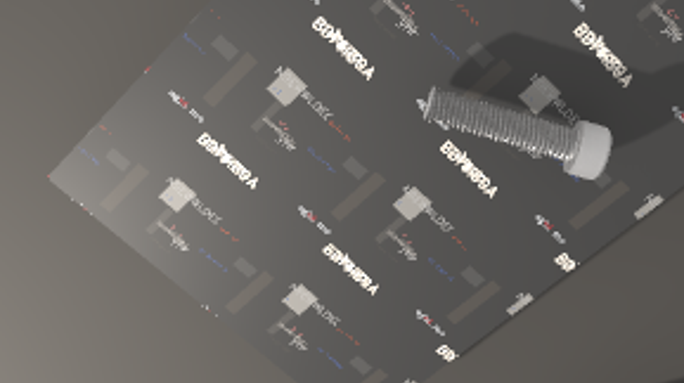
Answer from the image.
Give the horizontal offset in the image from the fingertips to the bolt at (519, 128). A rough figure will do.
32 millimetres to the right.

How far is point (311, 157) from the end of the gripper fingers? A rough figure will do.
Approx. 135 millimetres.

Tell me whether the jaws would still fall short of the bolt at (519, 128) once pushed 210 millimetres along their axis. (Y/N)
N.

